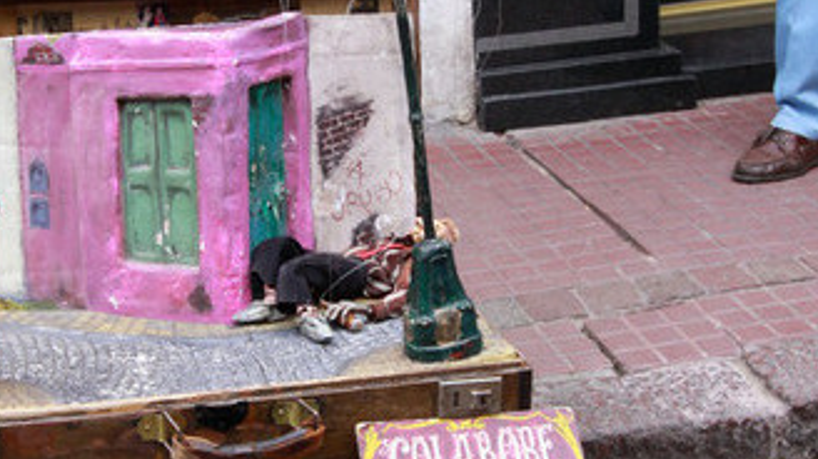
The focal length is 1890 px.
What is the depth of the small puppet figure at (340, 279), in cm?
275.6
